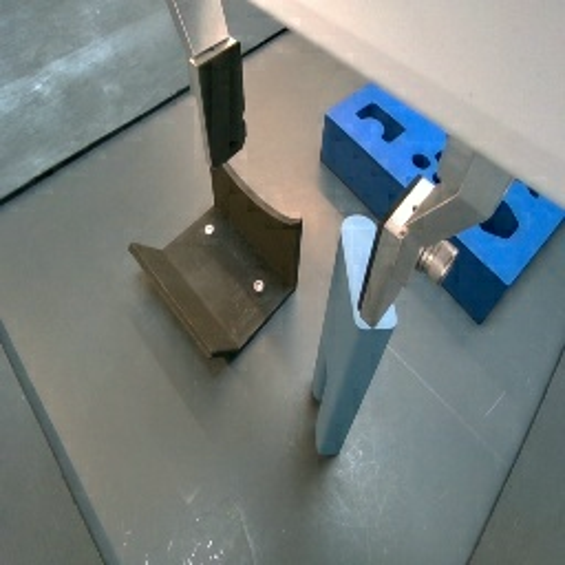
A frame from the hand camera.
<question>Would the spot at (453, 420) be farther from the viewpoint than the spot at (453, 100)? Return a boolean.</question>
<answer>true</answer>
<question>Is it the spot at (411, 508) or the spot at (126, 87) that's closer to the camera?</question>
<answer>the spot at (411, 508)</answer>
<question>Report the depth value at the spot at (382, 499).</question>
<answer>approx. 10.3 inches</answer>
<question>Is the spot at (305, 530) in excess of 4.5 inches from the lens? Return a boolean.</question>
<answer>true</answer>
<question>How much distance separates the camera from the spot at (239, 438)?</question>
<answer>approx. 11.0 inches</answer>
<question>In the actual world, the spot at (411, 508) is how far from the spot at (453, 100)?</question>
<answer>approx. 10.1 inches</answer>
